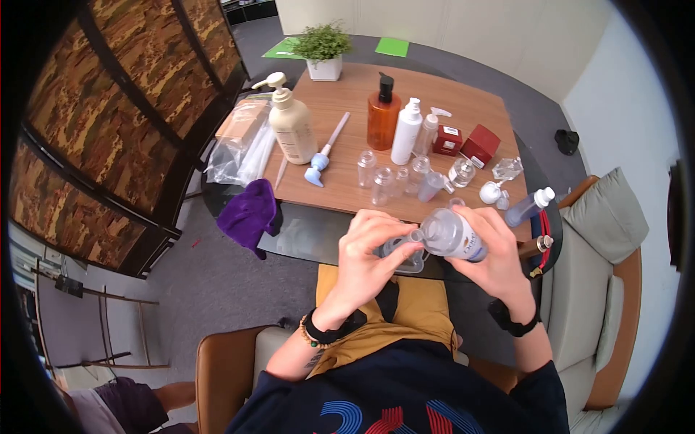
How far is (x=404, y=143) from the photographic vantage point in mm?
439

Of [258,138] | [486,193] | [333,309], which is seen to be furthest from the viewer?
[258,138]

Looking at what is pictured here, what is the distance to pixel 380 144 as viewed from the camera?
1.683 feet

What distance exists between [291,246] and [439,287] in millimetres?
544

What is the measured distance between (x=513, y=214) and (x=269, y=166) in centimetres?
61.1

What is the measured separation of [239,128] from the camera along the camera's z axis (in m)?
0.52

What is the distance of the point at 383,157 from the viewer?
0.52 m

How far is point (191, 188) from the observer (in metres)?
1.19

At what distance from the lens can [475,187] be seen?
487mm

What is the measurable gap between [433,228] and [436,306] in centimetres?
42.9

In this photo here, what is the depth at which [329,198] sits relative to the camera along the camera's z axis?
48.2 centimetres

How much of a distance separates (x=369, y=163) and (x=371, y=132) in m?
0.12

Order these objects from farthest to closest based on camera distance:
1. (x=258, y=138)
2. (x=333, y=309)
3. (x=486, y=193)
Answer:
(x=258, y=138)
(x=486, y=193)
(x=333, y=309)

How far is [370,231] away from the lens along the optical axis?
27.5 centimetres

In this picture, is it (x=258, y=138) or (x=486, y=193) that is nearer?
(x=486, y=193)

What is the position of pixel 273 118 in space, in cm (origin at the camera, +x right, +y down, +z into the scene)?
(-13.6, -18.1, 36.4)

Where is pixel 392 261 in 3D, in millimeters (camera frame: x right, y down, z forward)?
(59, 59, 280)

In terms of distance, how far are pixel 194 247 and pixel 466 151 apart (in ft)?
4.61

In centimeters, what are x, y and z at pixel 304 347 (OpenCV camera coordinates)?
(-6.9, 21.4, 31.1)

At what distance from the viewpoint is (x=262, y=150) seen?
1.707 ft

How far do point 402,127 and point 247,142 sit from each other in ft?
1.28

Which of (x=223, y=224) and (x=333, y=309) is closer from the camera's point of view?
(x=333, y=309)
